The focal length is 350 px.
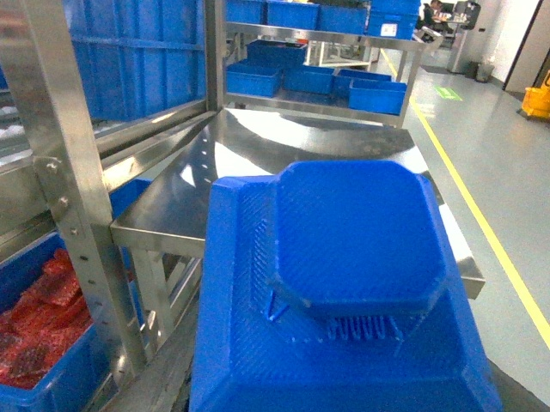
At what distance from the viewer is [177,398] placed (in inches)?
2.40

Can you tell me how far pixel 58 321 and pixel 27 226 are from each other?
483 mm

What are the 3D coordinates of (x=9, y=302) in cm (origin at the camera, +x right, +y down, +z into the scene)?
(-68.6, 22.1, 86.5)

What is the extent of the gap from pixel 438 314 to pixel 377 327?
12 millimetres

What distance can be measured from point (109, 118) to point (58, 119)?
0.427 meters

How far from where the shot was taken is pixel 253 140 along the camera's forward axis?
2.801ft

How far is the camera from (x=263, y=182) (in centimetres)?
7.0

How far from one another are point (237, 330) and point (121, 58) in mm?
809

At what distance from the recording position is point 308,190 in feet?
0.210

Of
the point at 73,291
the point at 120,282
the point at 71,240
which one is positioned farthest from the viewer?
the point at 73,291

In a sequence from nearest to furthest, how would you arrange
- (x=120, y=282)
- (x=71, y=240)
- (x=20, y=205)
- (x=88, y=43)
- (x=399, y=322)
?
1. (x=399, y=322)
2. (x=20, y=205)
3. (x=71, y=240)
4. (x=120, y=282)
5. (x=88, y=43)

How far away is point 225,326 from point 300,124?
0.953m

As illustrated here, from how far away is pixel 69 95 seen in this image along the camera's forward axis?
0.391 m

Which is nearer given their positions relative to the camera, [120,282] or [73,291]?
[120,282]

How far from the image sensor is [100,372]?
0.728 meters

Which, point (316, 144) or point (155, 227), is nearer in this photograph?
point (155, 227)

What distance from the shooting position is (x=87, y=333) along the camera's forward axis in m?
0.680

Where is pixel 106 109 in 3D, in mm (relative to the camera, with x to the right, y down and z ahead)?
(-403, -240, 785)

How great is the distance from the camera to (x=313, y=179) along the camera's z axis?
0.213 feet

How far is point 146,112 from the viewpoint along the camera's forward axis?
2.581 ft

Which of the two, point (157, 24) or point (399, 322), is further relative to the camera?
point (157, 24)

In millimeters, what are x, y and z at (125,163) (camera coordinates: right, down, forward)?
(-259, -84, 566)
